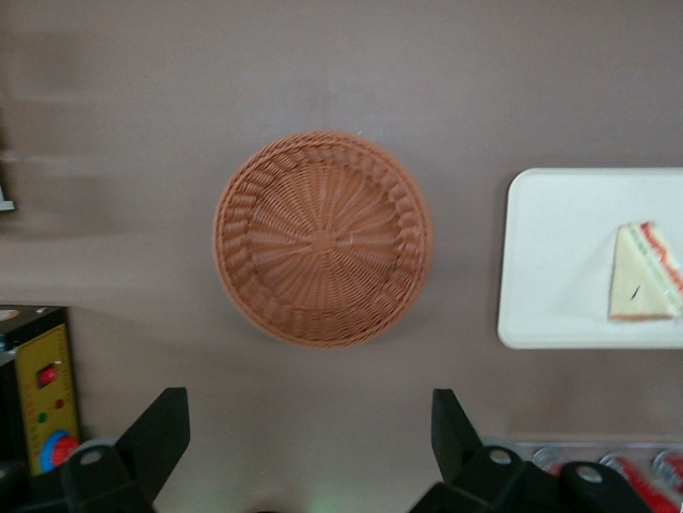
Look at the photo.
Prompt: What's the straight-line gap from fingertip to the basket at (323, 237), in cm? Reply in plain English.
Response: From the fingertips, the distance to the basket at (323, 237) comes to 43.8 cm.

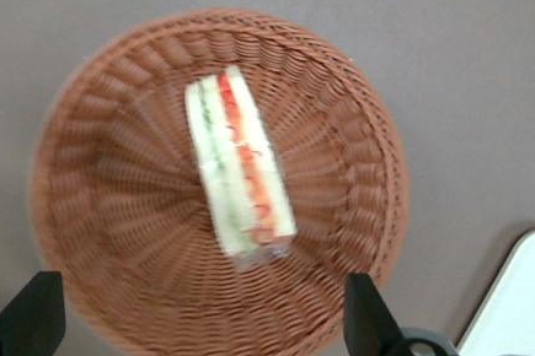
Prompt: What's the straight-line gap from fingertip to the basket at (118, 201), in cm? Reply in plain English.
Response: From the fingertips, the distance to the basket at (118, 201) comes to 26.5 cm.

